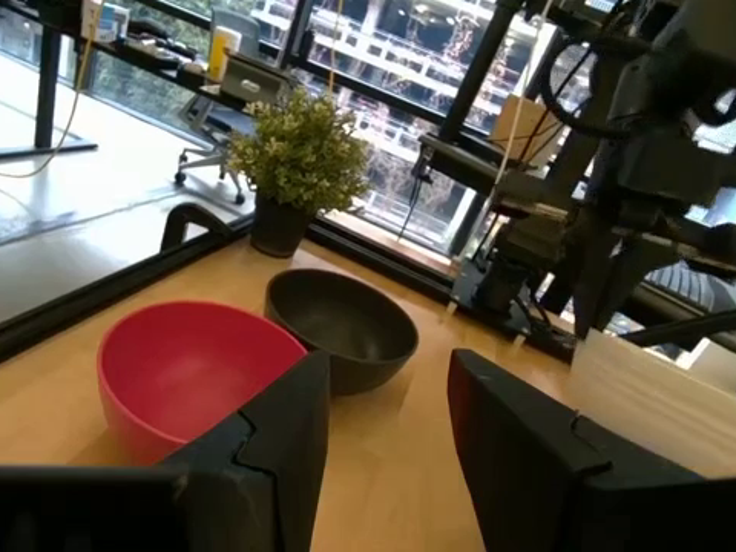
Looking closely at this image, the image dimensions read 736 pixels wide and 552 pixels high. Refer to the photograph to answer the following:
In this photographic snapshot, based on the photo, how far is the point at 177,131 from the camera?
3584mm

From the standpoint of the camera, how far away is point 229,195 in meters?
3.228

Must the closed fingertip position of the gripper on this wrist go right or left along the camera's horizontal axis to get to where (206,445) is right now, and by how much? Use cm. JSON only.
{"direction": "left", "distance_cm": 2.5}

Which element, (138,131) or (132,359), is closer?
(132,359)

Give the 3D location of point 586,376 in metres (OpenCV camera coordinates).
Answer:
(0.149, 0.069, 0.347)

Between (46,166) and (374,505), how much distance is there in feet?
9.705

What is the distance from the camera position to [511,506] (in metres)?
0.072

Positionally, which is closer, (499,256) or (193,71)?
(499,256)

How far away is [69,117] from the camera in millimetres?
3059

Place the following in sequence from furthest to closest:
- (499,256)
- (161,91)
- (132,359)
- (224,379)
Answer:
(161,91), (499,256), (224,379), (132,359)

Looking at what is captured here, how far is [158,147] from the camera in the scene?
3.505 metres

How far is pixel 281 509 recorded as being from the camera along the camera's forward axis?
0.198 ft

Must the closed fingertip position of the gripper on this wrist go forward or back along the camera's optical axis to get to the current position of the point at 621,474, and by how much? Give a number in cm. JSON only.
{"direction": "back", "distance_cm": 5.3}

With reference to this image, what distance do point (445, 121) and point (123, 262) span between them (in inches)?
61.46

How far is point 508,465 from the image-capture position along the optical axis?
7.3 cm

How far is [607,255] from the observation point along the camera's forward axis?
1.154ft

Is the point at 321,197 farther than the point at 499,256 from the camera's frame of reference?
No

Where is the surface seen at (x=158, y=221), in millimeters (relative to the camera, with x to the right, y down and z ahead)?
(-1104, -287, 2554)

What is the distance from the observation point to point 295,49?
3.398 meters

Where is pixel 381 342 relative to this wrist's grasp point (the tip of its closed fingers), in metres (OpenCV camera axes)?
(0.009, 0.050, 0.411)

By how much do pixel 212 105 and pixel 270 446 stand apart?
3.554 metres

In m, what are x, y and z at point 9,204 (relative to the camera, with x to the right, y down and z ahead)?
(-1.634, -0.326, 2.159)

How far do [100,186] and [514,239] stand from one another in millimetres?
2617

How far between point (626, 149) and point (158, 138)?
3.829 metres

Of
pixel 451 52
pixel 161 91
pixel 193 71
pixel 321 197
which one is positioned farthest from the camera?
pixel 161 91

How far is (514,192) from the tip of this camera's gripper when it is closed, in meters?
0.286

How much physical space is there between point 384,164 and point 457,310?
9.234ft
